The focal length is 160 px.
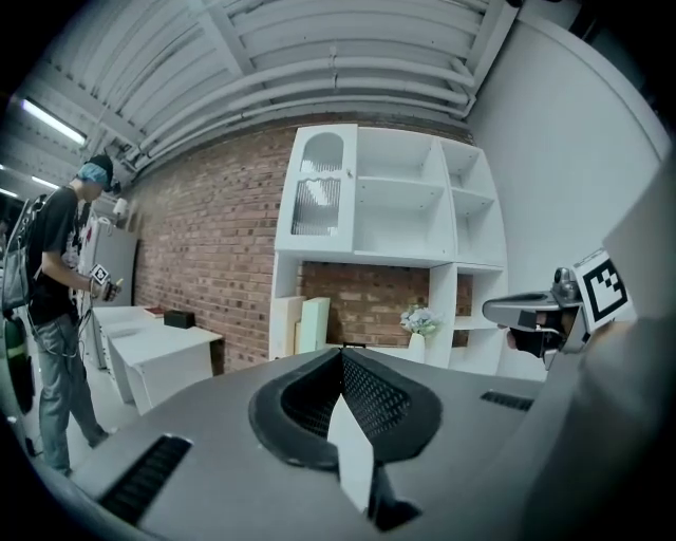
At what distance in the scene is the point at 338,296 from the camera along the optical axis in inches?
34.24

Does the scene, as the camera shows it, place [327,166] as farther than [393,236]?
No

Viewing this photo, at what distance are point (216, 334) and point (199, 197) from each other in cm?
113.1

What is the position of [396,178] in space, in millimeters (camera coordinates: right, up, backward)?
(331, 538, -838)

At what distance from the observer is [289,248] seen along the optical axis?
0.58 metres

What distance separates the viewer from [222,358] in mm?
887

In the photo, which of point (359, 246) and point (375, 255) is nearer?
point (375, 255)

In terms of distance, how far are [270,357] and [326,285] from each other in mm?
461

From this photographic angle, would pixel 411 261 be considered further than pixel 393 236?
No

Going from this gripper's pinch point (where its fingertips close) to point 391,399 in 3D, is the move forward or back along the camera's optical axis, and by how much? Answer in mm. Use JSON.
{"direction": "back", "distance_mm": 51}

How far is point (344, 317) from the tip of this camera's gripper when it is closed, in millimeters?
777

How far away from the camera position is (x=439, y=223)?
0.64 metres

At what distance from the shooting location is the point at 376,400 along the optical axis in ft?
0.22

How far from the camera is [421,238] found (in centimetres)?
80.0

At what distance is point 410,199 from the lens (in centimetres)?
71.1

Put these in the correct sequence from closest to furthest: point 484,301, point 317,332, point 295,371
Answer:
point 295,371 < point 317,332 < point 484,301

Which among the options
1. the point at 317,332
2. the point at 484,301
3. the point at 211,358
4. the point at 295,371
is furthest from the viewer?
the point at 211,358

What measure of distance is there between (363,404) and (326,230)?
0.56m

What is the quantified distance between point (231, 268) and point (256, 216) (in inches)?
15.19

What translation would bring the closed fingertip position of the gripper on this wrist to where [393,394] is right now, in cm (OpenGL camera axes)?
(1.6, -0.2, 5.1)

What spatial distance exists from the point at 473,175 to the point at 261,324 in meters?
1.54

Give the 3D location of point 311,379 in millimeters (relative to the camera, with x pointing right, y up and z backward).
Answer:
(-15, -58, -74)

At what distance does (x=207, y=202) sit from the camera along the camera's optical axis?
39.92 inches

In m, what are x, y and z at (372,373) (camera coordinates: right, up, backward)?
(0.016, -0.054, -0.073)

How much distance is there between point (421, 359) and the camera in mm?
589

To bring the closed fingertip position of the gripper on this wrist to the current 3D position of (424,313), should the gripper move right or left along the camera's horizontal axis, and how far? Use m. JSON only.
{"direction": "right", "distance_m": 0.341}

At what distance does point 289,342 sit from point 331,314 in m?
0.33
